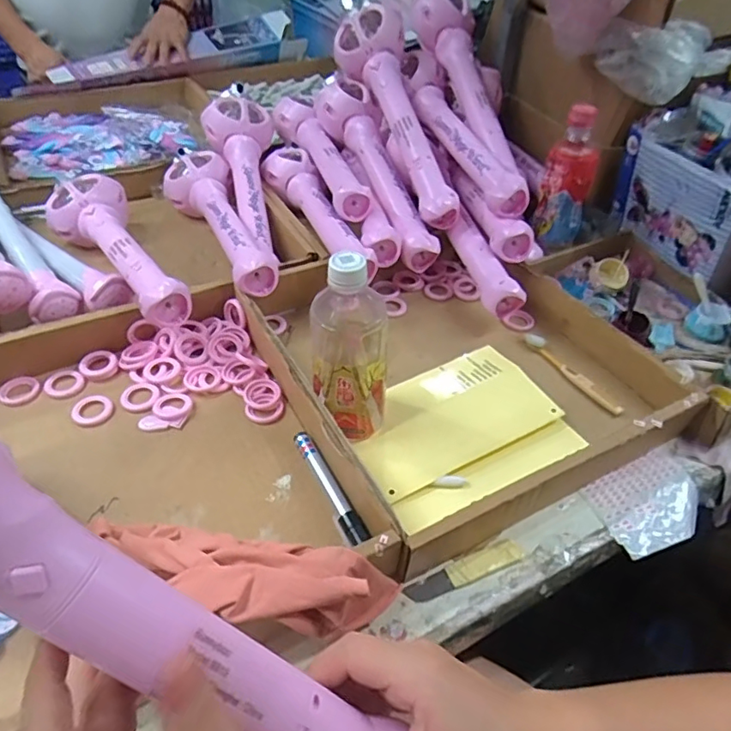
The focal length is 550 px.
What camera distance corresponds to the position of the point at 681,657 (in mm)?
991

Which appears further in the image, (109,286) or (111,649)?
(109,286)

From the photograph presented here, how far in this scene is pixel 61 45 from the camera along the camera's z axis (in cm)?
109.2

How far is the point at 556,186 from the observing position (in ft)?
2.256

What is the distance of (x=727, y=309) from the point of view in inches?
25.57

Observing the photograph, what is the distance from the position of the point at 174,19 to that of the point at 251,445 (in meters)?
0.939

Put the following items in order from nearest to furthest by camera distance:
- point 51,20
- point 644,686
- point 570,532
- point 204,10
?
point 644,686 < point 570,532 < point 51,20 < point 204,10

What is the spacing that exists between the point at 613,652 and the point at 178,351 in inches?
39.27

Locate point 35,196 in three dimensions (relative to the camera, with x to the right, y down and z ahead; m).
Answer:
(-0.457, -0.235, 0.756)

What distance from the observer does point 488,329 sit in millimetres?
644

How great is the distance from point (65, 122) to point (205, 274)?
515 mm

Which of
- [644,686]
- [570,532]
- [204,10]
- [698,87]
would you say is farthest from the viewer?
[204,10]

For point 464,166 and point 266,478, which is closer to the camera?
point 266,478

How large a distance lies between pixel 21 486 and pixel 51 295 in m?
0.468

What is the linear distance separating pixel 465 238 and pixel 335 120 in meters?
0.270

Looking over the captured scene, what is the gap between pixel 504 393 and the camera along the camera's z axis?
56.6cm

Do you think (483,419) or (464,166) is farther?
(464,166)

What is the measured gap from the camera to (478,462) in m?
0.508

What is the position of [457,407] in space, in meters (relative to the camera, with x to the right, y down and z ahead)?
(0.093, 0.043, 0.552)

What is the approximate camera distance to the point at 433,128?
0.743 meters

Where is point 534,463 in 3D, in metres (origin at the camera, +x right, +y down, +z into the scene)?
(0.161, 0.094, 0.520)

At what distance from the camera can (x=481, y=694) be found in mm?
274

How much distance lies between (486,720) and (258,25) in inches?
50.34
